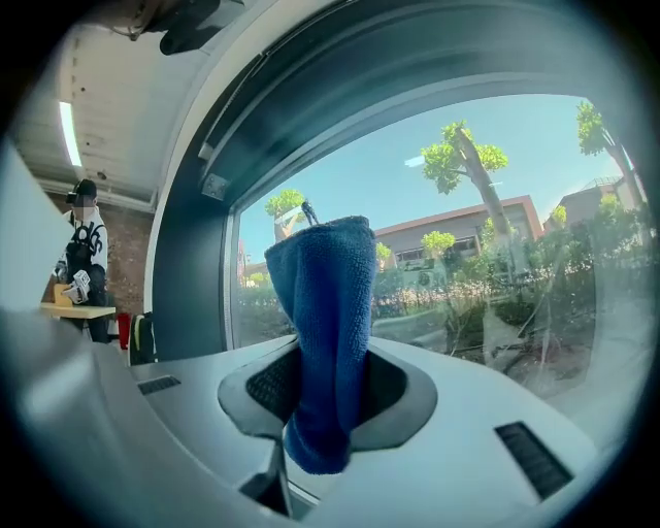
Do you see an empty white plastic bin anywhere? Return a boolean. false
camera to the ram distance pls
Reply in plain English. I can't see the ram here.
